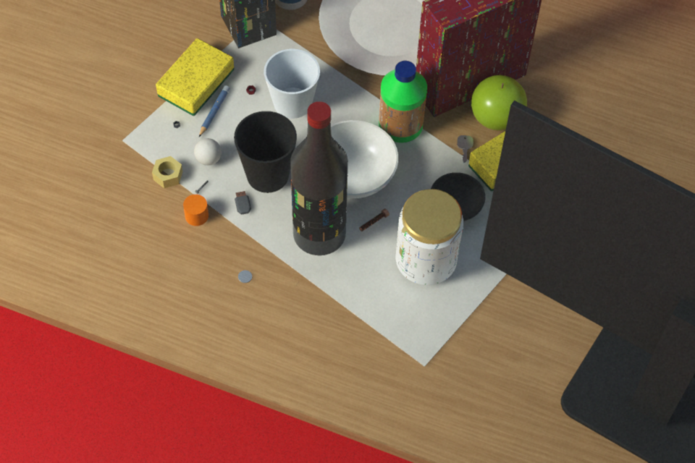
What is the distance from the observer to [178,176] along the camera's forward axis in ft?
6.67

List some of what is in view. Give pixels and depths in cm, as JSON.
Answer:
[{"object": "ball", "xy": [207, 151], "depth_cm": 203.3}, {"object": "bottle", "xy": [402, 103], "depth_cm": 200.6}]

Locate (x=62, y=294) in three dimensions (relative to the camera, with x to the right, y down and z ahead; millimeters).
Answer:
(-397, 88, 1955)

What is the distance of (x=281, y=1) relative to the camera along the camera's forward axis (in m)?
2.20

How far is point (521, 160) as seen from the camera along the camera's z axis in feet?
5.33

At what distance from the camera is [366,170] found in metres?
2.06

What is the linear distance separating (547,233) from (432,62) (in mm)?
416

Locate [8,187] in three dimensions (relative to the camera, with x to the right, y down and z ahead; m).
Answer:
(-0.494, -0.065, 2.043)

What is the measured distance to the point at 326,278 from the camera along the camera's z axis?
1.97m

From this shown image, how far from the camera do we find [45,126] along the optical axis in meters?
2.10

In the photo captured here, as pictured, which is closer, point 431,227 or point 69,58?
point 431,227

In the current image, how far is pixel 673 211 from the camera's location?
1533 mm

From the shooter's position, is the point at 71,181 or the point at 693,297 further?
the point at 71,181

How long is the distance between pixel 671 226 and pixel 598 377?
395mm

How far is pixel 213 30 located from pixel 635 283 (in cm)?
84.2

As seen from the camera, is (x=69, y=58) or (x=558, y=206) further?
(x=69, y=58)

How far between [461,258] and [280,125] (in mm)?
321

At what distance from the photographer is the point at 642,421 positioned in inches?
73.33
